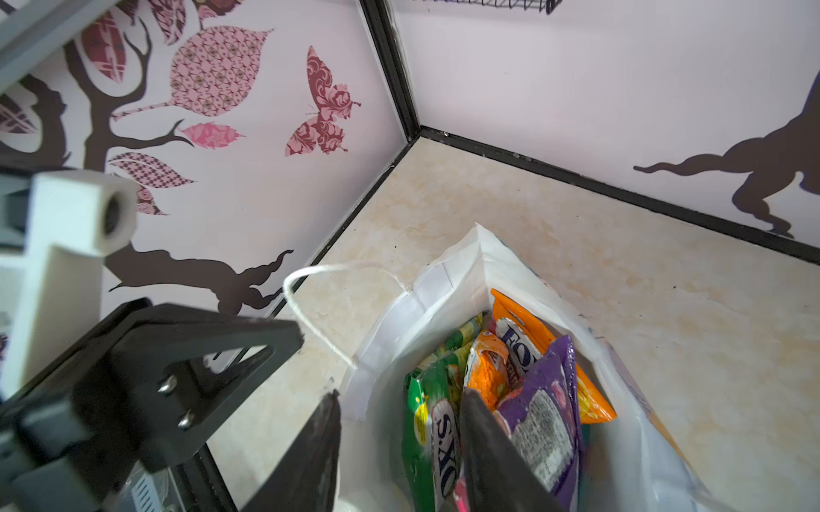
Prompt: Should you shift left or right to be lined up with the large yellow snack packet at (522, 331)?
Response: Right.

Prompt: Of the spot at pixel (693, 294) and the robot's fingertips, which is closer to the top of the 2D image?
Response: The spot at pixel (693, 294).

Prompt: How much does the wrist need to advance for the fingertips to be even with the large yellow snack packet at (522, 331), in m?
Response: Approx. 0.155 m.

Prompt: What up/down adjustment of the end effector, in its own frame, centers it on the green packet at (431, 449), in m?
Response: 0.145 m down.

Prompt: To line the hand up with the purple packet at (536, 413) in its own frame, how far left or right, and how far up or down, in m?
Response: 0.096 m to the right, 0.097 m down.

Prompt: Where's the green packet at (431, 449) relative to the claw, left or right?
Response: Right.

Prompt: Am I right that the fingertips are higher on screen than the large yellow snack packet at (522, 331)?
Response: No.

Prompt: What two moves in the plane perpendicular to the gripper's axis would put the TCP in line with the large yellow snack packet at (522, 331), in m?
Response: 0.126 m to the right, 0.115 m down.

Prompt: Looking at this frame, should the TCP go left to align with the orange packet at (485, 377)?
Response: No.

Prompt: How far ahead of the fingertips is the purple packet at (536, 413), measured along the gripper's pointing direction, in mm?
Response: Approx. 63 mm.

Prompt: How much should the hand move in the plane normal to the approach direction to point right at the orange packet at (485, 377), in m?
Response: 0.069 m to the right, 0.098 m down.

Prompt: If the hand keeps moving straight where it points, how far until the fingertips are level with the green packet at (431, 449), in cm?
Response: Approx. 6.9 cm.

